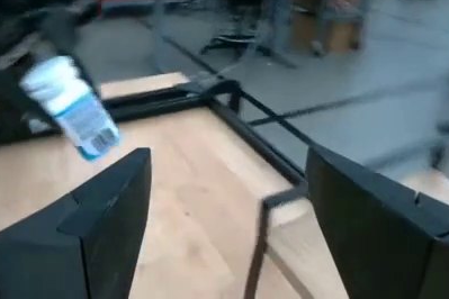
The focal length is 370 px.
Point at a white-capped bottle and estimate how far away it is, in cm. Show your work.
Position in the image: (52, 83)
Opposite edges: (39, 64), (111, 146)
Size in pixels = √((111 - 39)² + (146 - 64)²) = 109 px
True size ≈ 8.6 cm
Depth = focal length · true size / size in pixels = 370 · 8.6 / 109 = 29.2 cm
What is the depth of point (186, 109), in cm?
73.0
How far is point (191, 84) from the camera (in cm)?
78.2
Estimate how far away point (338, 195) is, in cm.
8.7
